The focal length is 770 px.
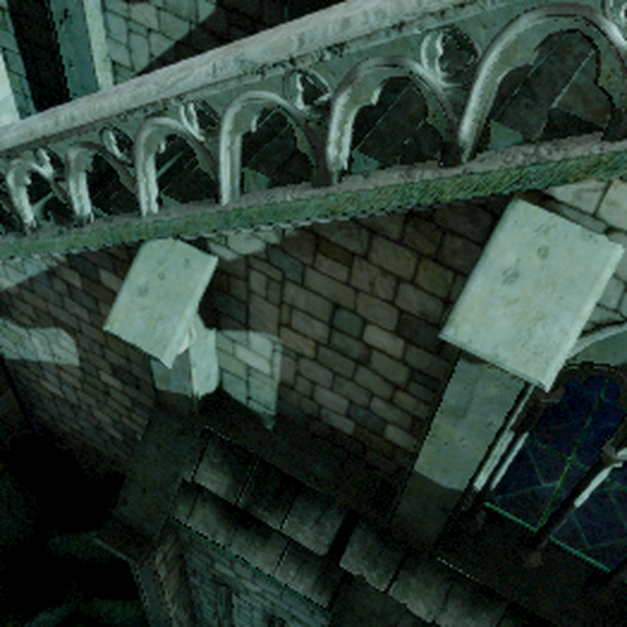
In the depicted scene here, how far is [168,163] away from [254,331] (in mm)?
1820

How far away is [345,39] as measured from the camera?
188 inches

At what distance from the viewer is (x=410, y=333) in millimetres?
6568

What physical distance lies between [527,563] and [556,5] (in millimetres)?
5750

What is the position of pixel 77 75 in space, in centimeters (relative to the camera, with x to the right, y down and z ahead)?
(-300, -296, 1038)

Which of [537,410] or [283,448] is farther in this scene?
[283,448]

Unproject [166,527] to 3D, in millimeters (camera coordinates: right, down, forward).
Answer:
(-1902, 2812, 9681)

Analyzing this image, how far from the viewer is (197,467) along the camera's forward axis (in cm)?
913

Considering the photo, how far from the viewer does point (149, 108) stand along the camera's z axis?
6279 mm

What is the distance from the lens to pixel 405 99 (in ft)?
19.9

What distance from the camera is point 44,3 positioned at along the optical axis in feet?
33.5

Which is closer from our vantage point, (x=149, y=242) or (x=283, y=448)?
(x=149, y=242)

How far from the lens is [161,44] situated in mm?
9589

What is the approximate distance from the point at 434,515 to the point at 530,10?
495 centimetres

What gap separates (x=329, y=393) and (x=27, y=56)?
668 centimetres

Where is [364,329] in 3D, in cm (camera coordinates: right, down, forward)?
(46, 18, 686)

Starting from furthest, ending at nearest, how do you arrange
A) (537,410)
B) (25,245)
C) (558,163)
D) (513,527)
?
(25,245)
(513,527)
(537,410)
(558,163)

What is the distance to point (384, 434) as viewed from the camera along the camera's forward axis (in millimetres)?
7861

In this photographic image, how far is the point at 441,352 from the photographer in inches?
257

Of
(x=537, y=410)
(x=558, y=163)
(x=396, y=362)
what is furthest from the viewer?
(x=396, y=362)

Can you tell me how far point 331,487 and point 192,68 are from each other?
15.3 feet

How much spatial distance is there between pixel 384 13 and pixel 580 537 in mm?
7178

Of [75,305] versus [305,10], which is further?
[75,305]
